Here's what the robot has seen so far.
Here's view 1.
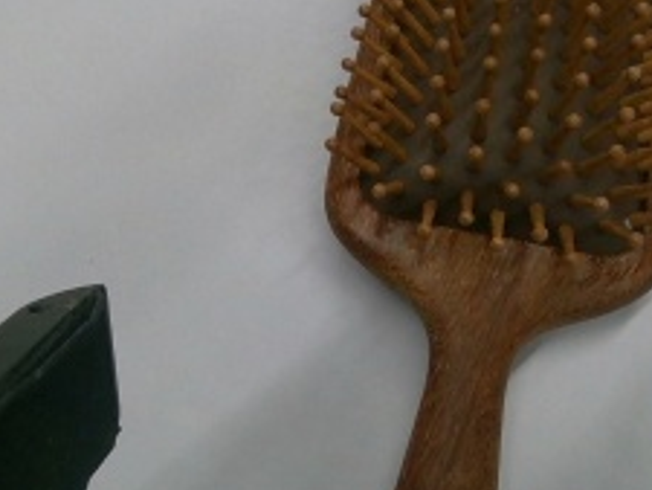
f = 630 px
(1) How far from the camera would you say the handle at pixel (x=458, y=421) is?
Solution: 128mm.
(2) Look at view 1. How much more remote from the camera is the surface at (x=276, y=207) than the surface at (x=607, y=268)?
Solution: 28mm.
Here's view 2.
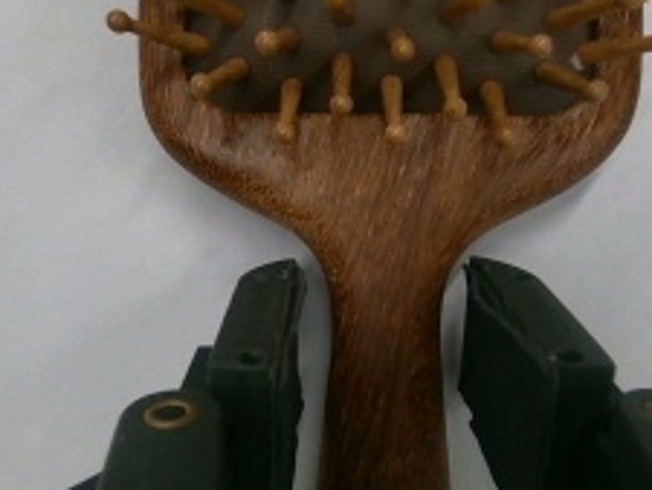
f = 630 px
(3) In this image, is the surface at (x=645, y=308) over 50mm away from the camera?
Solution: Yes.
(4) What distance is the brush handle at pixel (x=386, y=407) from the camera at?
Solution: 82mm.
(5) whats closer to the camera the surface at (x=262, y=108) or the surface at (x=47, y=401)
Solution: The surface at (x=262, y=108).
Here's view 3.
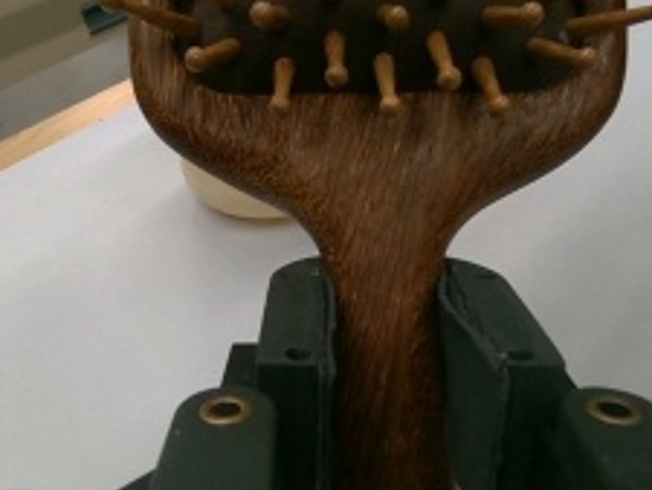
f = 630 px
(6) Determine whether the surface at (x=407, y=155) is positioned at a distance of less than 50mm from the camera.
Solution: No.
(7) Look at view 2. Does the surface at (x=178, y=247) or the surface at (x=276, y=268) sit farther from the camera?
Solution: The surface at (x=178, y=247).
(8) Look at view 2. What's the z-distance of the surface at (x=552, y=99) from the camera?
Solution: 85mm.
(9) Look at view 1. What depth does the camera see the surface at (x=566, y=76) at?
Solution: 143mm.
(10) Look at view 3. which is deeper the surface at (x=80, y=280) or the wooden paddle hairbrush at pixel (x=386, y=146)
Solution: The surface at (x=80, y=280).
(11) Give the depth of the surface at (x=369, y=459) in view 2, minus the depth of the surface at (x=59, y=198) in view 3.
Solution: -282mm.
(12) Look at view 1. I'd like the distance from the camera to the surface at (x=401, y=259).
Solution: 142mm.
